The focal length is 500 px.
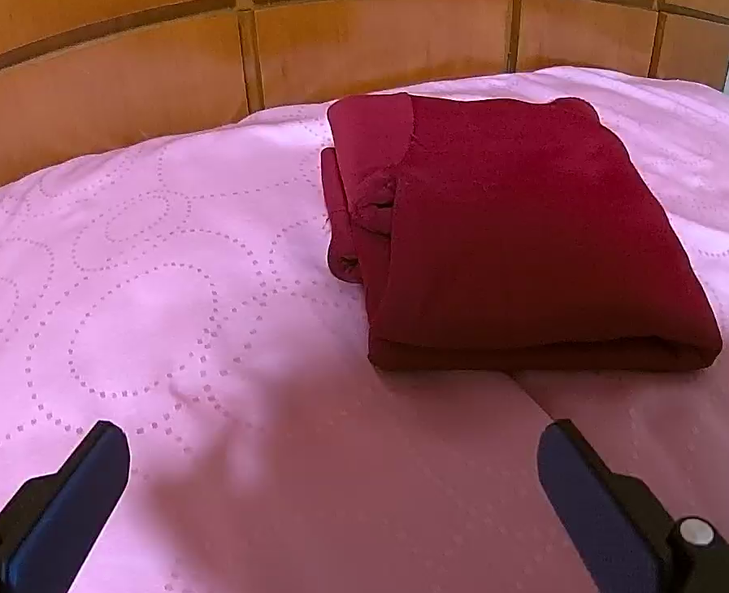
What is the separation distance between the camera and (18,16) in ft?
1.13

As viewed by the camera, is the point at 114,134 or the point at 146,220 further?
the point at 114,134

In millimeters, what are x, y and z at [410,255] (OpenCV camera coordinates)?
(23, -20, 241)

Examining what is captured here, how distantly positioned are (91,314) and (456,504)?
24.0 centimetres

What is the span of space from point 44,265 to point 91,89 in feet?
0.76

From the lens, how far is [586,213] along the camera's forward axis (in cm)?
28.2

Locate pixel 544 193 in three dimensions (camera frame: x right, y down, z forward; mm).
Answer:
(112, -63, 291)

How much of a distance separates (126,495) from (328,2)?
0.51 m

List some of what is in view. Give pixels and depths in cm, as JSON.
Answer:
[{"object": "pink bedcover", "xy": [88, 329], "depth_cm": 27.1}, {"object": "dark red garment", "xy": [510, 232], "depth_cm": 26.0}]

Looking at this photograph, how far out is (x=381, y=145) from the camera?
1.050 feet

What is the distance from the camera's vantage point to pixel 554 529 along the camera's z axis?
18.9 centimetres

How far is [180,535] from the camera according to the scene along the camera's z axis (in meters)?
0.19

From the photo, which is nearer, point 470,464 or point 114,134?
point 470,464

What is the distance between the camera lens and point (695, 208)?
0.38 m

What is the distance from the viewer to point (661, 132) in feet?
1.67

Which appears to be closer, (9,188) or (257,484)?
(257,484)

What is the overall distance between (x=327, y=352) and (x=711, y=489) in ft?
0.71

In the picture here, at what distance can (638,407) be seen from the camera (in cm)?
23.4
